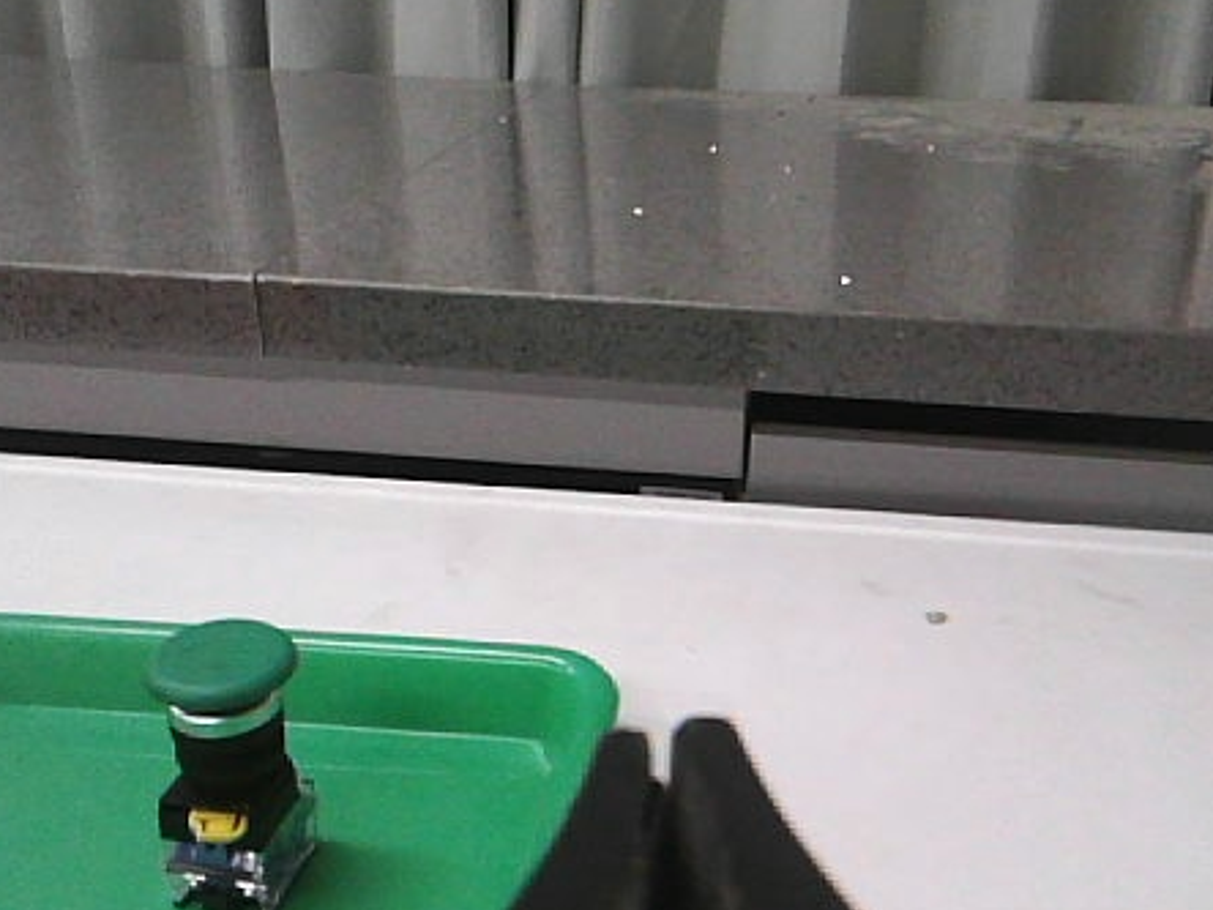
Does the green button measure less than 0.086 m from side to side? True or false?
true
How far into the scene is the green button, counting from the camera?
The camera is 0.355 m from the green button.
